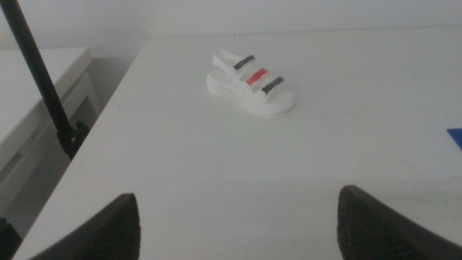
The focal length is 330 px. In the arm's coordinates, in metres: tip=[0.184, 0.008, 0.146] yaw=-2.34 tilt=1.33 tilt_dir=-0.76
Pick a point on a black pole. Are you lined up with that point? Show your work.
Black pole: at (43, 79)
Where the gripper would land if lowered vertically: below the picture
Error right in the picture ≈ -0.248 m
Error up in the picture ≈ 0.308 m
Picture right, in the arm's axes = (cos(yaw), sin(yaw)) = (cos(-2.34), sin(-2.34)) = (-0.696, -0.718)
Picture up, in the arm's axes = (-sin(yaw), cos(yaw)) = (0.718, -0.696)
Move = error right · picture right + error up · picture up = -0.248 · (-0.696, -0.718) + 0.308 · (0.718, -0.696) = (0.394, -0.036) m
Goal = tip + move = (0.184, 0.008) + (0.394, -0.036) = (0.578, -0.028) m
Length of the move = √(0.394² + (-0.036)²) = 0.396 m
Lined up (within 0.02 m)? 0.396 ≥ 0.02, so no
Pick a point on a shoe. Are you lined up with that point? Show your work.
Shoe: at (250, 84)
Where the gripper would land if lowered vertically: below the picture
Error right in the picture ≈ 0.016 m
Error up in the picture ≈ 0.271 m
Picture right, in the arm's axes = (cos(yaw), sin(yaw)) = (cos(-2.34), sin(-2.34)) = (-0.696, -0.718)
Picture up, in the arm's axes = (-sin(yaw), cos(yaw)) = (0.718, -0.696)
Move = error right · picture right + error up · picture up = 0.016 · (-0.696, -0.718) + 0.271 · (0.718, -0.696) = (0.183, -0.200) m
Goal = tip + move = (0.184, 0.008) + (0.183, -0.200) = (0.367, -0.192) m
Length of the move = √(0.183² + (-0.200)²) = 0.271 m
Lined up (within 0.02 m)? 0.271 ≥ 0.02, so no
